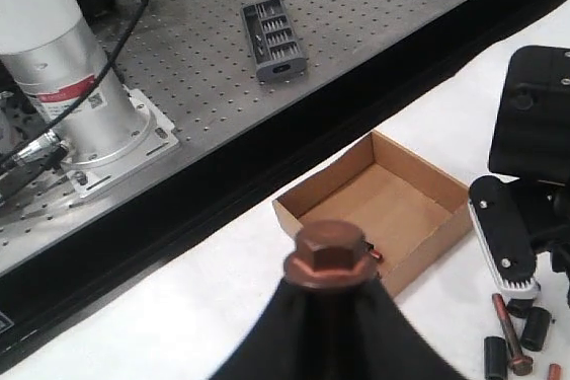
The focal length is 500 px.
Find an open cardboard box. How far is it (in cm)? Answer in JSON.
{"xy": [427, 243], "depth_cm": 46.2}
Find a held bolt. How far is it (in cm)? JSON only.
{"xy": [323, 254], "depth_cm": 10.0}
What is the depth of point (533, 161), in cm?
27.4
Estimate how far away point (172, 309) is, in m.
0.509
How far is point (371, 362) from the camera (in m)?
0.082
